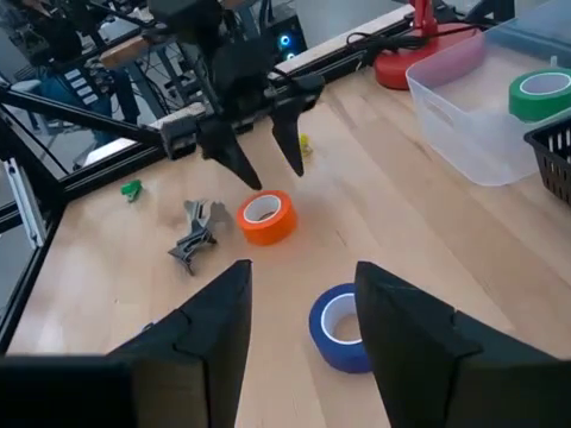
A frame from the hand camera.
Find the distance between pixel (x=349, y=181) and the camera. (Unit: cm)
43.3 cm

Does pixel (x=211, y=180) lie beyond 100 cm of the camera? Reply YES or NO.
NO

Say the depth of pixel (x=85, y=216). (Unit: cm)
59.9 cm

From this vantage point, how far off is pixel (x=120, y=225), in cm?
54.0 cm

